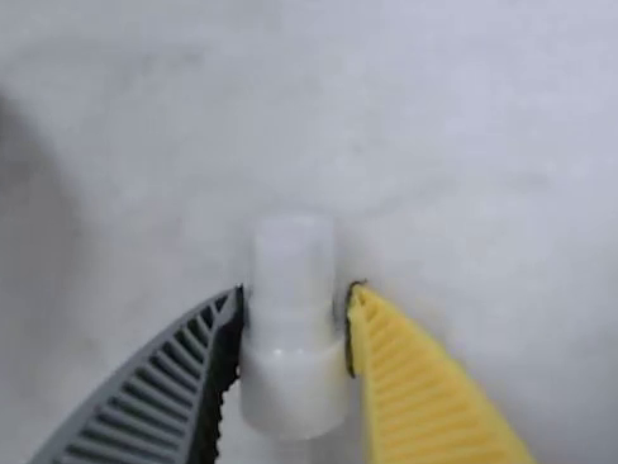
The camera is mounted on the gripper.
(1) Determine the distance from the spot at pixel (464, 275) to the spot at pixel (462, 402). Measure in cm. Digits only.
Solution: 4.4
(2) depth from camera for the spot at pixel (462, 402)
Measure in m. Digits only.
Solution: 0.095
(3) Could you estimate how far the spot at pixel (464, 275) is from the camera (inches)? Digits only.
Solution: 5.3
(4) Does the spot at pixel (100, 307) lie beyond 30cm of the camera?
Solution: No
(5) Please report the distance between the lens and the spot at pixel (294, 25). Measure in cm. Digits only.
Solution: 12.7
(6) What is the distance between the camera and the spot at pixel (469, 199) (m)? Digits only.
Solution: 0.130
